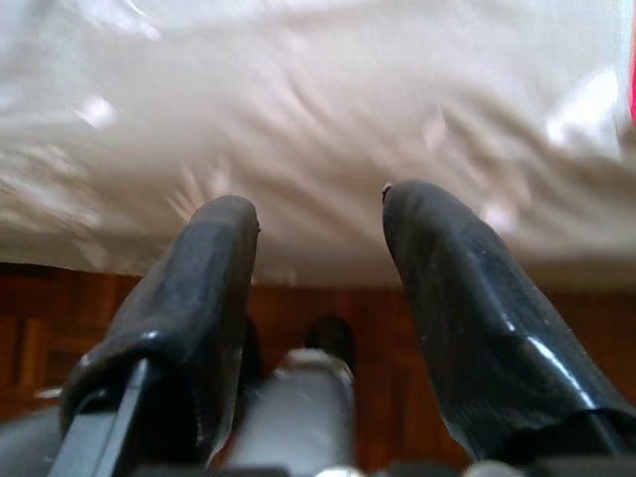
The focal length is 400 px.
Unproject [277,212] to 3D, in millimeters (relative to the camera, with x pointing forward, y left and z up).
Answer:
(301, 27, 17)

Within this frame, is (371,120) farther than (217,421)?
Yes

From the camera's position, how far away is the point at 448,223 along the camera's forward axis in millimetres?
71

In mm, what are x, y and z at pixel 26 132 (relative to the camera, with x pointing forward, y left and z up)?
(303, 219, 78)

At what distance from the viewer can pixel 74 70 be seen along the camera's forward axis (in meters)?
0.295

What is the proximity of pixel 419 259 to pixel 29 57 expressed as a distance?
0.352 m

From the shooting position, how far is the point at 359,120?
26.7cm

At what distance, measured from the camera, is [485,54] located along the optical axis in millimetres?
252

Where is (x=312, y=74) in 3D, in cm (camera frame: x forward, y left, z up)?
(27.0, 0.0, 11.0)

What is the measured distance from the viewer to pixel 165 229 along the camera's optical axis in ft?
1.072

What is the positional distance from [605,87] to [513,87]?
0.176 ft

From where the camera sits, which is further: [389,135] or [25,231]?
[25,231]

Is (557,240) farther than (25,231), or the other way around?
(25,231)

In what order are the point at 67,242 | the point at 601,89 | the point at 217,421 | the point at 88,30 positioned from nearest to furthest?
the point at 217,421 → the point at 601,89 → the point at 88,30 → the point at 67,242

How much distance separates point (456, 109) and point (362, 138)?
64mm

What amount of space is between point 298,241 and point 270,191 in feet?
0.150

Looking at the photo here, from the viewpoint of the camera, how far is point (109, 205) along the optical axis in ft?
1.052

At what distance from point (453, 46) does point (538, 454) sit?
0.835 feet

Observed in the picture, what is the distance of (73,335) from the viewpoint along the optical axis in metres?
0.852

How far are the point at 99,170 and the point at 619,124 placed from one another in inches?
14.14

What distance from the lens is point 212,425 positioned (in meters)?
0.065

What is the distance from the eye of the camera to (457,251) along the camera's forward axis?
0.065m

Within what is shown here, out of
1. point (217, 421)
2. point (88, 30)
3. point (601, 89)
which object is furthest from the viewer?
point (88, 30)
